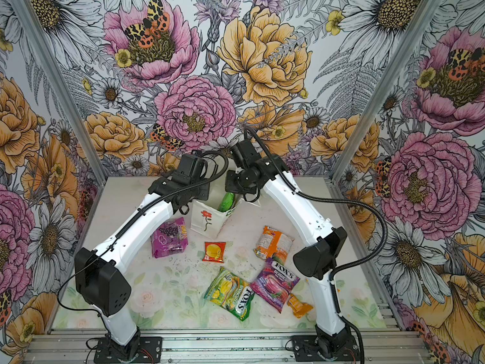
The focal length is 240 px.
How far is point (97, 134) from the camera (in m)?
1.067
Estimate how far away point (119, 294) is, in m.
0.473
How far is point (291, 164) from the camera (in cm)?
122.6
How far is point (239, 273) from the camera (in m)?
0.918
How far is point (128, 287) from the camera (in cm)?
49.2
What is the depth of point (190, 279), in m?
0.899
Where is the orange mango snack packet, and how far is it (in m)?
(273, 243), 0.953 m
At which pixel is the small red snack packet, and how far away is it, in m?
(214, 252), 0.946 m
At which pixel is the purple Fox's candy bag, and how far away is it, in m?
(274, 284), 0.859 m
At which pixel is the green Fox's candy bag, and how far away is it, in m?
(227, 290), 0.846 m
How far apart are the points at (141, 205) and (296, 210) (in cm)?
34.9
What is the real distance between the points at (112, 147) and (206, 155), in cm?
62.0
